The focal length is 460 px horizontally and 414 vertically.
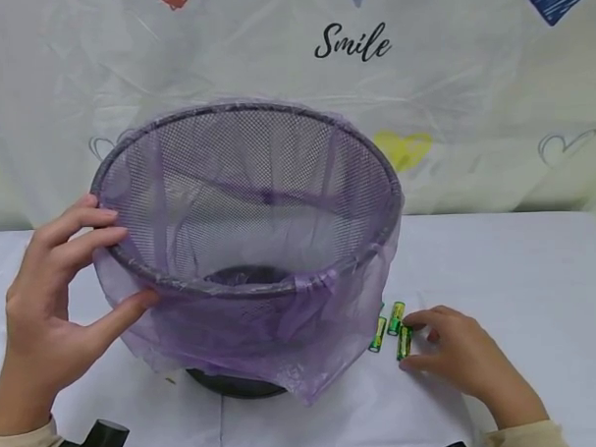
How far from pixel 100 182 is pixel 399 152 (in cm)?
42.4

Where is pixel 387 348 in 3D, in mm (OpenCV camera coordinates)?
(105, 162, 537)

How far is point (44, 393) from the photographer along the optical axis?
30.1 cm

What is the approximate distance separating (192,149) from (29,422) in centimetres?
28.2

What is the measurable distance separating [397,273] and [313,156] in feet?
0.86

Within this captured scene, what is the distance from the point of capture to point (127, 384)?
1.629ft

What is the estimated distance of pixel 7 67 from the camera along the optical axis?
0.49 meters

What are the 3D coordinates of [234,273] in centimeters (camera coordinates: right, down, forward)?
(-7.9, 6.9, 56.6)

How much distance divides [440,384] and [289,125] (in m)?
0.35

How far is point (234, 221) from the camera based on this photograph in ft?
1.75

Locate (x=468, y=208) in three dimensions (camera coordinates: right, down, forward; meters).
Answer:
(0.268, -0.025, 0.746)

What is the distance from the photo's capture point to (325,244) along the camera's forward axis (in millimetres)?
474

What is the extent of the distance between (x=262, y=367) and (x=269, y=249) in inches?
8.69

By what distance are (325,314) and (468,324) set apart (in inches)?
9.17

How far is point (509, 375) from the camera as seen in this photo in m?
0.44

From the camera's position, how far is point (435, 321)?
500 mm

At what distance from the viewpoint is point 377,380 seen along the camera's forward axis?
0.51 meters

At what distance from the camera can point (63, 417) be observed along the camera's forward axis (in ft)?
1.55
